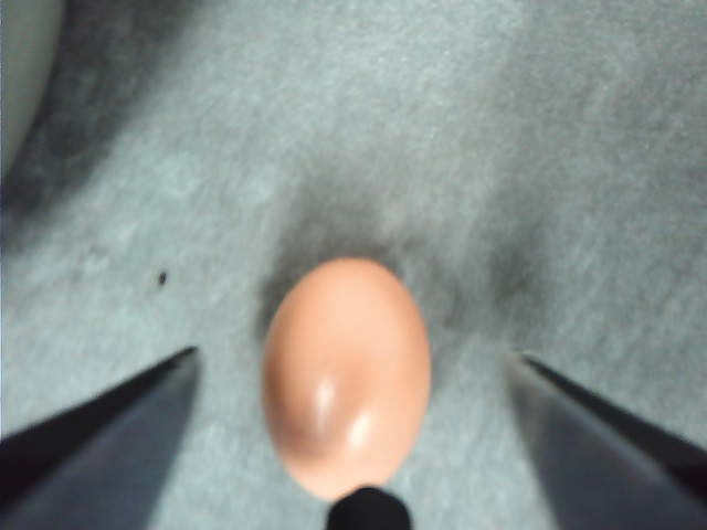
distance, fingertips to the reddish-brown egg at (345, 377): 1.1 centimeters
